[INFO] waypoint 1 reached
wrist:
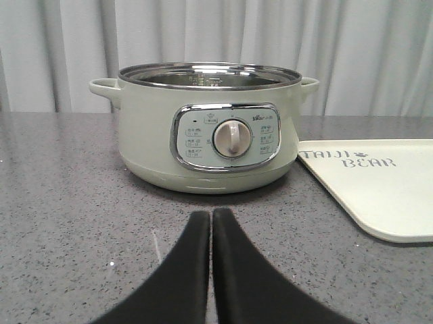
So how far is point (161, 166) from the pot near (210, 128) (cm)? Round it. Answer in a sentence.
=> The real-world distance between point (161, 166) and the pot near (210, 128) is approximately 7 cm.
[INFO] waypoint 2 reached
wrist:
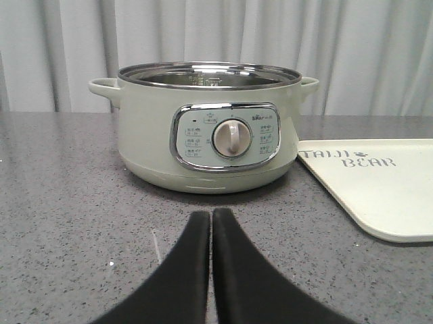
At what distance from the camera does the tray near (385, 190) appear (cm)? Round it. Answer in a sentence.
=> From the viewpoint of this photo, the tray near (385, 190) is 41 cm away.
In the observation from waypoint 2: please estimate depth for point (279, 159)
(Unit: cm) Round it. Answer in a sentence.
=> The estimated depth of point (279, 159) from the camera is 39 cm.
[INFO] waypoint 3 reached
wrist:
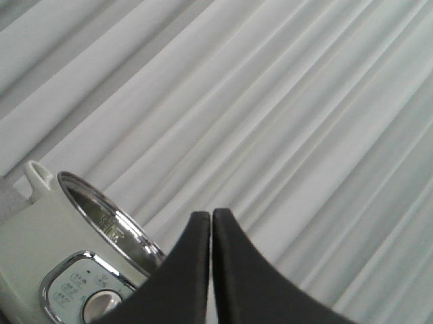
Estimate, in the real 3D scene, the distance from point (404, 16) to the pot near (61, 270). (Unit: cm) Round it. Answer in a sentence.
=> In the real scene, point (404, 16) and the pot near (61, 270) are separated by 109 cm, point to point.
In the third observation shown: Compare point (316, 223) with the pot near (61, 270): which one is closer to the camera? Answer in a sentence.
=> Of point (316, 223) and the pot near (61, 270), the lower depth value goes to the pot near (61, 270).
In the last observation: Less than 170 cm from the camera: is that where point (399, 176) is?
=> Yep
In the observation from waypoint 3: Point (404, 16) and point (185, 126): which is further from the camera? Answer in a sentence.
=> Out of point (404, 16) and point (185, 126), the one further from the camera is point (404, 16).
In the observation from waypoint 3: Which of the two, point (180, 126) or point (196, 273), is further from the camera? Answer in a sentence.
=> Between point (180, 126) and point (196, 273), the object deeper in the scene is point (180, 126).
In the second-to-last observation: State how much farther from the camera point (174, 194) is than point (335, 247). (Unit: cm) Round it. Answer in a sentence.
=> Along the optical axis, point (174, 194) is offset behind point (335, 247) by 9 cm.
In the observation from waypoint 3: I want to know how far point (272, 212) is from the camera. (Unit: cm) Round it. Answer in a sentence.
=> The depth of point (272, 212) is 87 cm.
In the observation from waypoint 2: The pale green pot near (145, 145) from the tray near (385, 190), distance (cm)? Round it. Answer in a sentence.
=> The distance of the pale green pot near (145, 145) from the tray near (385, 190) is about 29 cm.
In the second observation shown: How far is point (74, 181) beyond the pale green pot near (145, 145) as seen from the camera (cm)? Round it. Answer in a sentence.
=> The depth of point (74, 181) minus the depth of the pale green pot near (145, 145) comes out to 6 cm.
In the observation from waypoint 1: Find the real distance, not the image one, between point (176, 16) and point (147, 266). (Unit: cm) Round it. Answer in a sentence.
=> Between point (176, 16) and point (147, 266), the distance is 58 cm.
